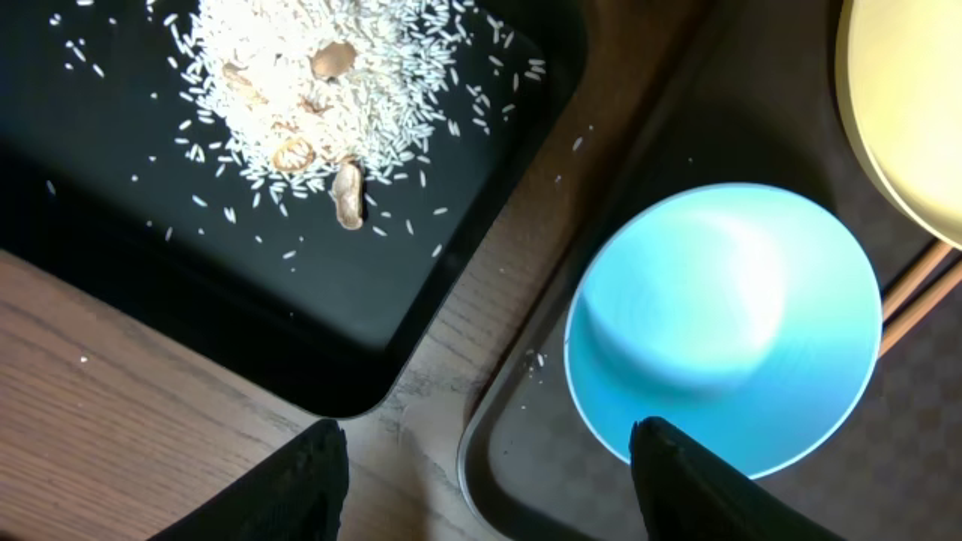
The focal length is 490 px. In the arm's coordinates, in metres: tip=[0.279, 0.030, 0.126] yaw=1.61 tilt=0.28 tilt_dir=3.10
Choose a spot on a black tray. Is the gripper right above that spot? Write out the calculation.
Black tray: at (181, 316)
Spot straight below the gripper: (476, 291)
Gap right in the image ≈ -0.124 m
Gap up in the image ≈ -0.005 m
Image right, in the arm's axes = (cos(yaw), sin(yaw)) = (cos(1.61), sin(1.61)) = (-0.039, 0.999)
Image up, in the arm's axes = (-sin(yaw), cos(yaw)) = (-0.999, -0.039)
Move = gap right × image right + gap up × image up = -0.124 × (-0.039, 0.999) + (-0.005) × (-0.999, -0.039) = (0.010, -0.124) m
New position = tip + move = (0.279, 0.030) + (0.010, -0.124) = (0.289, -0.094) m
Distance to move = √(0.010² + (-0.124)²) = 0.124 m
Lined up (within 0.02 m)? 0.124 ≥ 0.02, so no
